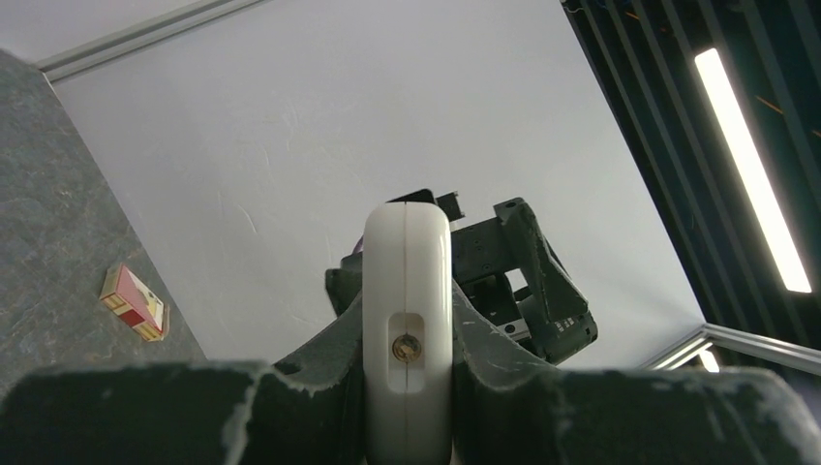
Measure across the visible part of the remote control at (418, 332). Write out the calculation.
Actual size ≈ 1.6 cm
Opposite edges: (362, 332), (452, 332)
Size in pixels = 452 - 362 = 90 px
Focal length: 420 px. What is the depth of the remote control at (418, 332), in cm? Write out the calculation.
Depth = focal length * actual size / size in pixels = 420 * 1.6 / 90 = 7.5 cm
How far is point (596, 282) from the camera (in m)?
0.889
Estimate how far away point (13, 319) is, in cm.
37.4
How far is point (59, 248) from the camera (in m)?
0.482
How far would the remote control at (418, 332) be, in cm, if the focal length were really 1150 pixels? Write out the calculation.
Depth = focal length * actual size / size in pixels = 1150 * 1.6 / 90 = 20.4 cm
